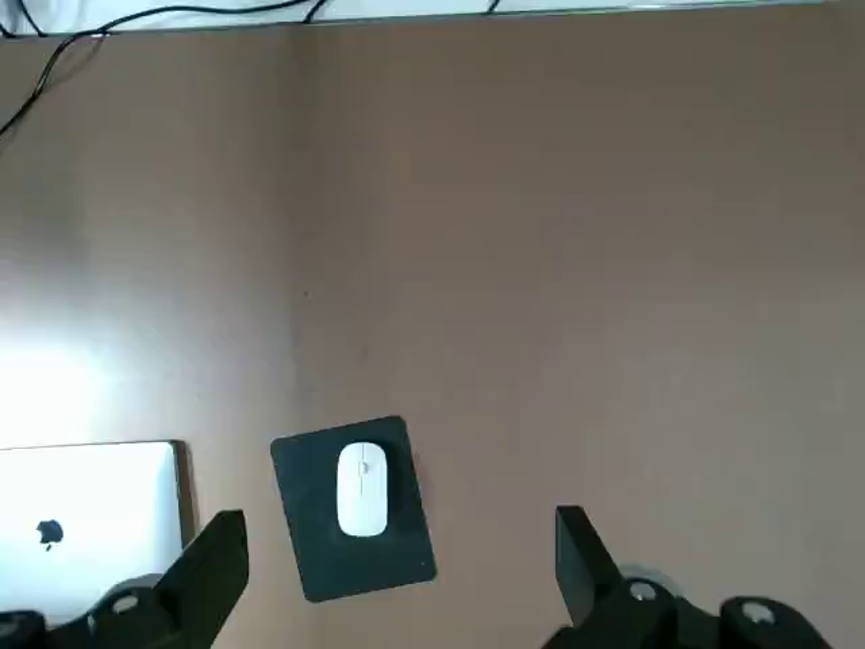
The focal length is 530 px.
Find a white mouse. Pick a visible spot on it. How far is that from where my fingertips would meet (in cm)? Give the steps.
Where the fingertips would meet: at (405, 510), depth ~ 15.6 cm
White mouse: at (361, 469), depth ~ 59.6 cm
Ahead = object depth - fingertip depth = 59.6 - 15.6 = 44.0 cm
Right of the fingertips ~ -7.4 cm
Down from the fingertips ~ 10.8 cm
Total distance = sqrt(ahead**2 + right**2 + down**2) = sqrt(44.0**2 + (-7.4)**2 + 10.8**2) = 45.9 cm
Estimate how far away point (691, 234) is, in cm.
60.1
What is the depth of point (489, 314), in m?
0.607
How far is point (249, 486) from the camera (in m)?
0.622
